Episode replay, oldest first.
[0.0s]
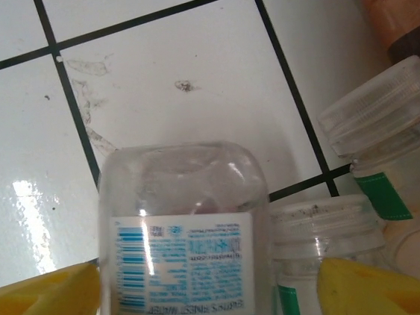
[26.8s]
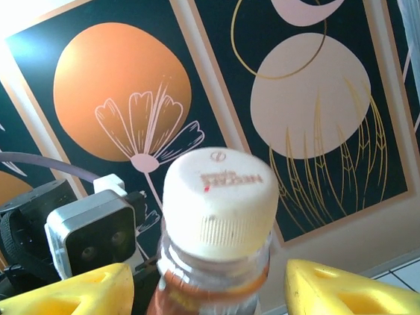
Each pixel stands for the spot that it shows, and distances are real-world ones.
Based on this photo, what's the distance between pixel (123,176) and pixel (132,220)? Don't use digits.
Forty-five centimetres
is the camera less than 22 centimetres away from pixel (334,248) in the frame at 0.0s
Yes
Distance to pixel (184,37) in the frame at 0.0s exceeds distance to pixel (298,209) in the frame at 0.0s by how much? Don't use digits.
Four centimetres
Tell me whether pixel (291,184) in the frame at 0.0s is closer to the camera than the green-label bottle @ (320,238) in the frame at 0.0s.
No
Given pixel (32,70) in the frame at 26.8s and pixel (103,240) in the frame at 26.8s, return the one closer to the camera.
Pixel (103,240) in the frame at 26.8s
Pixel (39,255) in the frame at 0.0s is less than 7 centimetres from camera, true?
No
